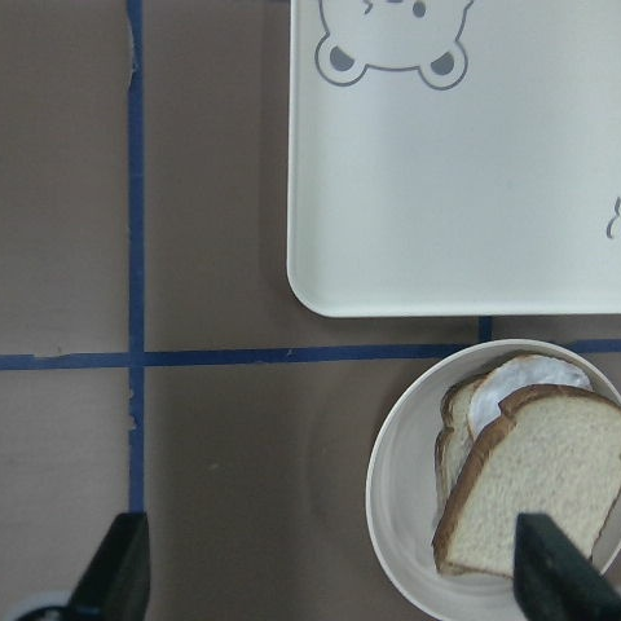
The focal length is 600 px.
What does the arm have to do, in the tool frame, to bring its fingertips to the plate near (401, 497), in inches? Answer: 2.8 right, 3.9 down and 9.8 forward
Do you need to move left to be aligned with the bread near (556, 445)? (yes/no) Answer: no
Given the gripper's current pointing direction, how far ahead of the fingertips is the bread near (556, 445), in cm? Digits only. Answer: 22.3
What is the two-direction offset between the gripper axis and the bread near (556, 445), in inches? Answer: 6.5 right and 2.1 down
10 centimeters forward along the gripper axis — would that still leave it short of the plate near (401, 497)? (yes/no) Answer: yes
